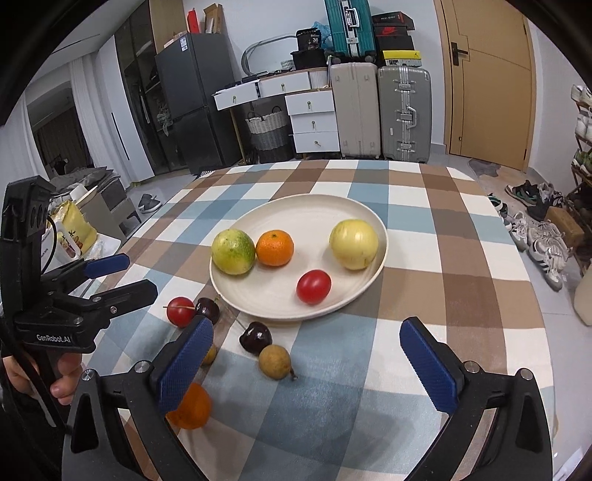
The camera sees point (268,309) at a depth of 22.4 cm.
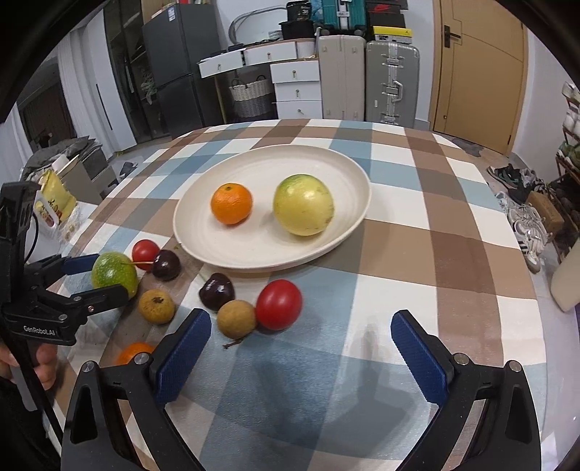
The camera sees point (201,209) at a depth of 24.1 cm.
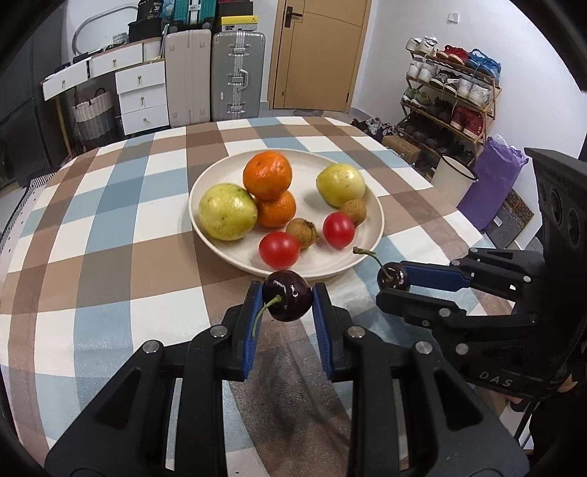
The camera sees point (359,246) at a depth of 23.4 cm.
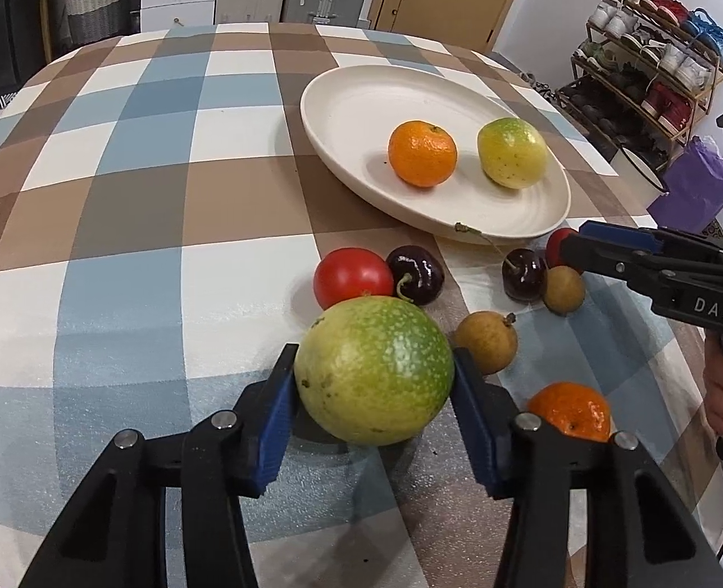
The camera sees point (579,57) at a depth of 120.3 cm.
